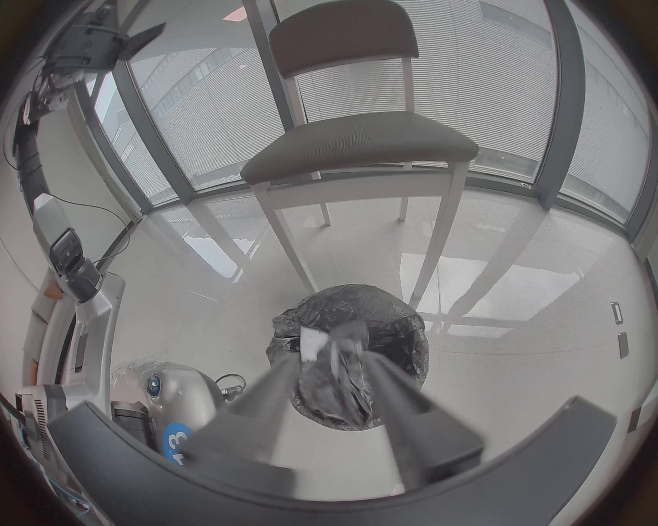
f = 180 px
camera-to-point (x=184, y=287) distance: 75.3 centimeters
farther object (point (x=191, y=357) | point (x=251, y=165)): point (x=191, y=357)
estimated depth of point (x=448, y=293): 49.7 centimeters
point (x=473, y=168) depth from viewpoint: 77.4 centimeters
